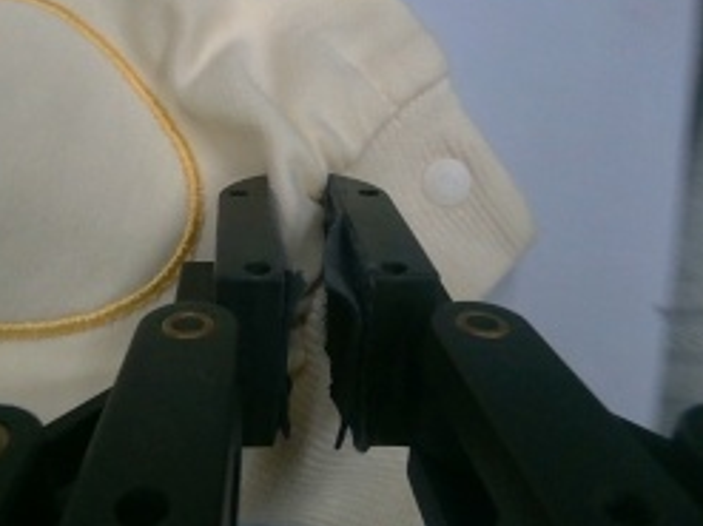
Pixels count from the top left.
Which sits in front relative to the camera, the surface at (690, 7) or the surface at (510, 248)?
The surface at (510, 248), I think.
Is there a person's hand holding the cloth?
No, there's no hand in view.
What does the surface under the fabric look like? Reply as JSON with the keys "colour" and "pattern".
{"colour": "pale bluish white", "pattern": "plain"}
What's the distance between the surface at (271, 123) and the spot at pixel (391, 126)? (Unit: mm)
Somewhere around 26 mm.
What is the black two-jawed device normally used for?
Gripping and picking things up.
